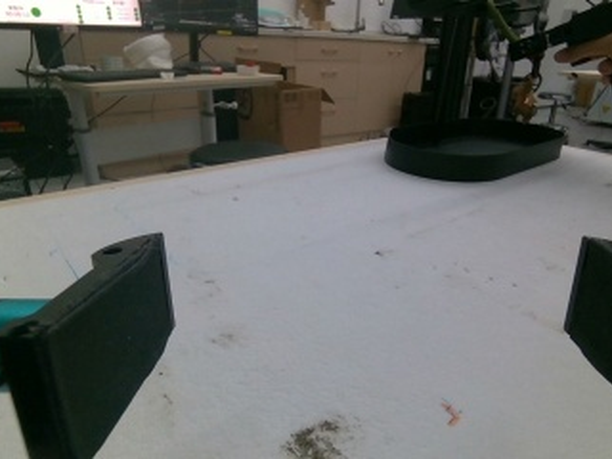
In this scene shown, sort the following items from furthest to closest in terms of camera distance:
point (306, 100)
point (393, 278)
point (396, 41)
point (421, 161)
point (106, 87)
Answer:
1. point (396, 41)
2. point (306, 100)
3. point (106, 87)
4. point (421, 161)
5. point (393, 278)

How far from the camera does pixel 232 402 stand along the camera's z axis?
0.537 feet

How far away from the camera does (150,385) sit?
0.170 metres

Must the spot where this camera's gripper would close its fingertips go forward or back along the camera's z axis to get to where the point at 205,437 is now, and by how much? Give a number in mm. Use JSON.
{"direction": "forward", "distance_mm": 37}

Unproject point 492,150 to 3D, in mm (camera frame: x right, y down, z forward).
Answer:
(270, -115, 585)

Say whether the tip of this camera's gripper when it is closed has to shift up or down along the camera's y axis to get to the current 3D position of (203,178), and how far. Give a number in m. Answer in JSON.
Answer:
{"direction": "up", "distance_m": 0.059}

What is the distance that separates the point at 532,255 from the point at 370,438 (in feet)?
0.660

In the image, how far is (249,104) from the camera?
2494mm

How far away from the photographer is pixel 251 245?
292 mm

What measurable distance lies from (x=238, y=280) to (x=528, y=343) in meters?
0.159

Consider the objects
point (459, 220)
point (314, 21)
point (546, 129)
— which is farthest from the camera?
point (314, 21)

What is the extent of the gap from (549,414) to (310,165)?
0.371 metres

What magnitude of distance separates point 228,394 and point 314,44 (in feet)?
9.323

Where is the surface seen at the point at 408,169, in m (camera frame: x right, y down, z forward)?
(0.115, -0.068, 0.461)

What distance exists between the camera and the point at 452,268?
0.870 feet

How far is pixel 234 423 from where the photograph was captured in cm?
15.4

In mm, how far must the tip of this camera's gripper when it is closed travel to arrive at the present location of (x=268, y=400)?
86

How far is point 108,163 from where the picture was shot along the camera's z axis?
6.059 feet

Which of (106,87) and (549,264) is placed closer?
(549,264)

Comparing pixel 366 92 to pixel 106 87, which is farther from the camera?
pixel 366 92

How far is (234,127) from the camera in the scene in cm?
260.2

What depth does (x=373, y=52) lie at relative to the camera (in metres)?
3.031

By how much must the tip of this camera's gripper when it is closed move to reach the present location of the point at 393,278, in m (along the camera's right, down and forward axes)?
(0.038, 0.023, 0.140)

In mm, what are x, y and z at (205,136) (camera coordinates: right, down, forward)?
(-491, -457, 2058)

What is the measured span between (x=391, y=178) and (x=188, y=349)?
12.27 inches

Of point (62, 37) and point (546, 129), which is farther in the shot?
point (62, 37)

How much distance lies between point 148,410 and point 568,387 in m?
0.173
